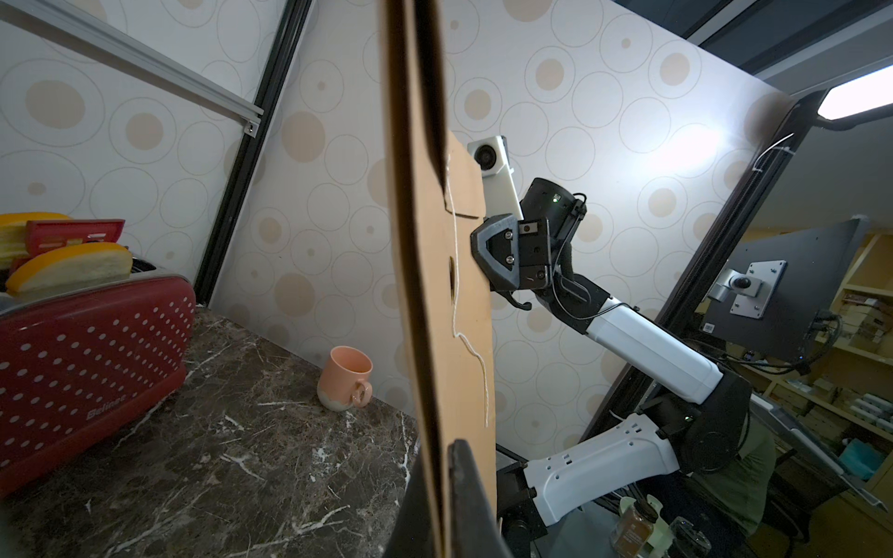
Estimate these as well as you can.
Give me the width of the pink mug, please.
9.6 cm.

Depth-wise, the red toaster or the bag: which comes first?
The bag.

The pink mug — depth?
60.0 cm.

